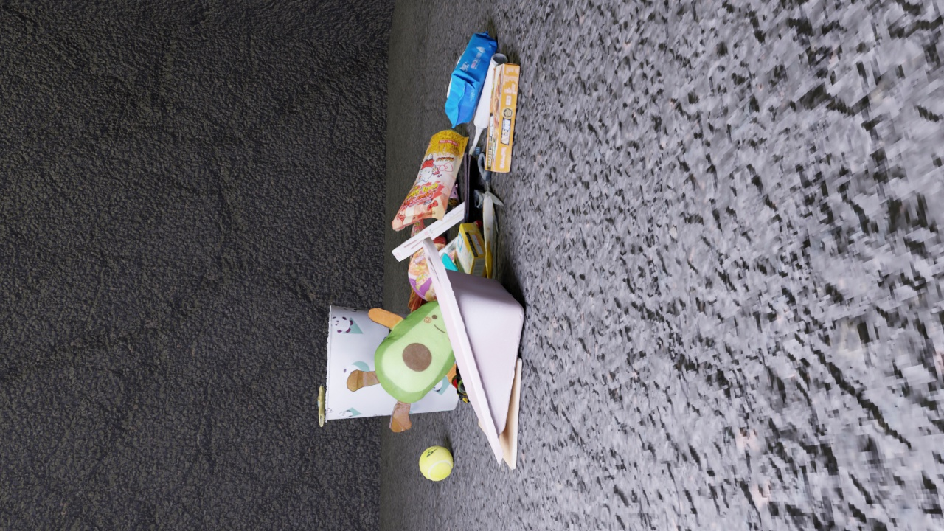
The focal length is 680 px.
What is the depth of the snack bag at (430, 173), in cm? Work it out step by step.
Opposite edges: (447, 129), (399, 230)
True span ≈ 21.4 cm
Apparent span = √((447 − 399)² + (230 − 129)²) = 112 px
Distance from the camera = focal length × true span / apparent span = 680 × 21.4 / 112 = 129.9 cm
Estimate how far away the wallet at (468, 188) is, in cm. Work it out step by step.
Opposite edges: (467, 153), (470, 221)
True span ≈ 12.1 cm
Apparent span = √((470 − 467)² + (221 − 153)²) = 68 px
Distance from the camera = focal length × true span / apparent span = 680 × 12.1 / 68 = 121.0 cm
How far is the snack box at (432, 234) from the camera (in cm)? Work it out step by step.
Opposite edges: (395, 257), (465, 209)
True span ≈ 16.0 cm
Apparent span = √((465 − 395)² + (257 − 209)²) = 85 px
Distance from the camera = focal length × true span / apparent span = 680 × 16.0 / 85 = 128.0 cm
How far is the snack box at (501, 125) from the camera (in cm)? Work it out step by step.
Opposite edges: (507, 63), (497, 172)
True span ≈ 16.3 cm
Apparent span = √((507 − 497)² + (172 − 63)²) = 109 px
Distance from the camera = focal length × true span / apparent span = 680 × 16.3 / 109 = 101.7 cm
